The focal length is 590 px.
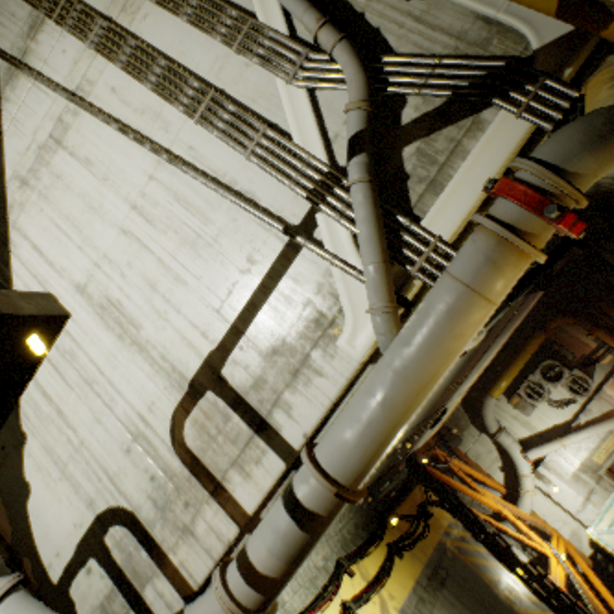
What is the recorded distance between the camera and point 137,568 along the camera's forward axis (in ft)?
22.2

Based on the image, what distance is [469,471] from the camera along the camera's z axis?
2208 cm

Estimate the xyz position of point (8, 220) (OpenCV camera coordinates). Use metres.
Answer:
(-4.16, -1.20, 7.72)

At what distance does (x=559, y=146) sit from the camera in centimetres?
471

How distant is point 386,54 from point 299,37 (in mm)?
1076

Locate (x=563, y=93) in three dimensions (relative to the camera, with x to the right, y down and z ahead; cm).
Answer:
(217, -185, 510)

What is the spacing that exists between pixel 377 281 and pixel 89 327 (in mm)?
3749

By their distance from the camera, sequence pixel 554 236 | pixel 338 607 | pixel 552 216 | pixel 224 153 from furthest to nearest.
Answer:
pixel 554 236 → pixel 338 607 → pixel 224 153 → pixel 552 216

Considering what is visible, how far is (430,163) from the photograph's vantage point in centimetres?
562

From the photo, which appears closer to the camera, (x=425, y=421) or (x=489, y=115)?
(x=489, y=115)

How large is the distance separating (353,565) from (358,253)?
26.8 feet

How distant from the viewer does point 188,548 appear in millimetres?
6533

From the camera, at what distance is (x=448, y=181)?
556 centimetres

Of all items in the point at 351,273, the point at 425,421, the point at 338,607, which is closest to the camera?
the point at 351,273

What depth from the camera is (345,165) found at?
5.92 m

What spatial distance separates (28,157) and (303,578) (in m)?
8.07

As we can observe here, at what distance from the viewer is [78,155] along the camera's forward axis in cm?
728

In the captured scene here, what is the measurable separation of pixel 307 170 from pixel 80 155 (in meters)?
3.31

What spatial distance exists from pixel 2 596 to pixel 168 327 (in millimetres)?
3126

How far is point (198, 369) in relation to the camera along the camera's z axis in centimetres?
653

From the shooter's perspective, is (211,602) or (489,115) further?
(211,602)

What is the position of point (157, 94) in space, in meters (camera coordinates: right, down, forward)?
(-1.79, -2.56, 6.66)

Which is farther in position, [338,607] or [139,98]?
[338,607]
